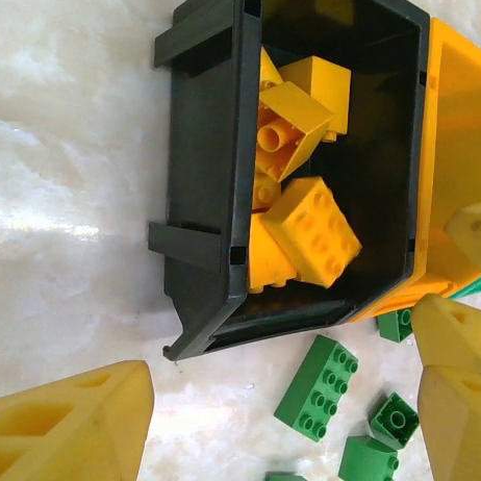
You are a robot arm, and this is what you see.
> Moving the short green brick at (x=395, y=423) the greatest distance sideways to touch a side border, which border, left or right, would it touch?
left
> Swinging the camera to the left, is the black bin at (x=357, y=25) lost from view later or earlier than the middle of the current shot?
earlier
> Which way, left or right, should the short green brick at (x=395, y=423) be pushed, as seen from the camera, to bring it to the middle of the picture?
left
